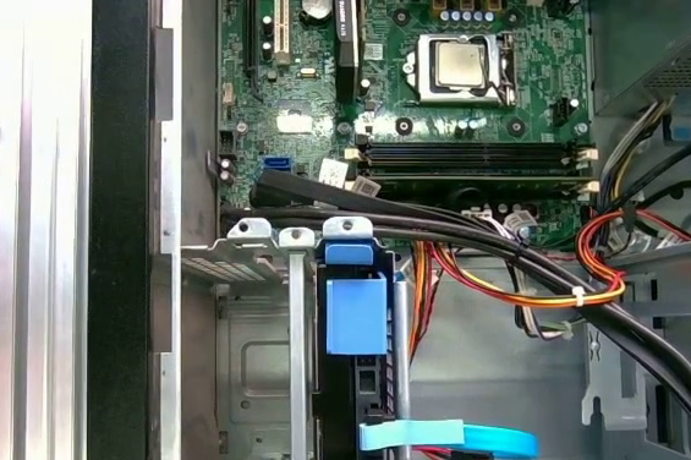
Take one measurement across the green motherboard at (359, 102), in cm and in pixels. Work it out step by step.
Real size ≈ 24.4 cm
Opposite edges: (220, 102), (588, 102)
Apparent size = 588 - 220 = 368 px
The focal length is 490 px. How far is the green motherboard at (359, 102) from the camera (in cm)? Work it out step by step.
Depth = focal length * real size / apparent size = 490 * 24.4 / 368 = 32.5 cm
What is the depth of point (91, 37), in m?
0.15
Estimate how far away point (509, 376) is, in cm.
32.7
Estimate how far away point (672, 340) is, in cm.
25.2
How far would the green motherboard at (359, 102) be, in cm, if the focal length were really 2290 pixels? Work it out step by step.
Depth = focal length * real size / apparent size = 2290 * 24.4 / 368 = 151.8 cm
